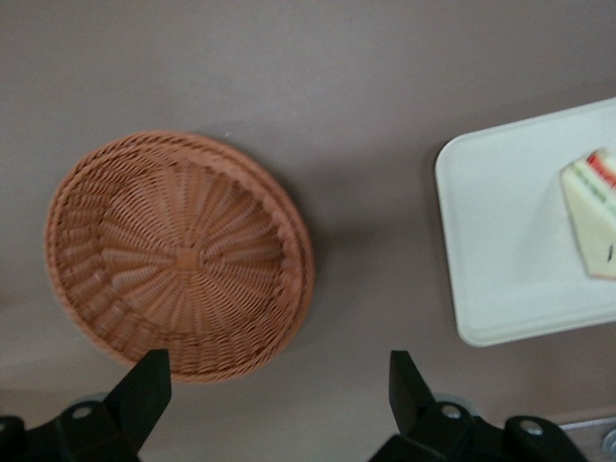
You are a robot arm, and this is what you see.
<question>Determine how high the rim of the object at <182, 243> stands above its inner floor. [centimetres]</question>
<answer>5 centimetres</answer>
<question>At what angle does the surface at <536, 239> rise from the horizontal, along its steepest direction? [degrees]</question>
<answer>0 deg</answer>
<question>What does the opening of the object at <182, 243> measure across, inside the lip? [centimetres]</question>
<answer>27 centimetres</answer>
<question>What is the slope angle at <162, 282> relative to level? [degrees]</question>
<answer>1 deg</answer>
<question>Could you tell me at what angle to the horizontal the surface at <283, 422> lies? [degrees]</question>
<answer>0 deg</answer>
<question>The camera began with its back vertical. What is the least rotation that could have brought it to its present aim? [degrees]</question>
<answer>73 deg</answer>
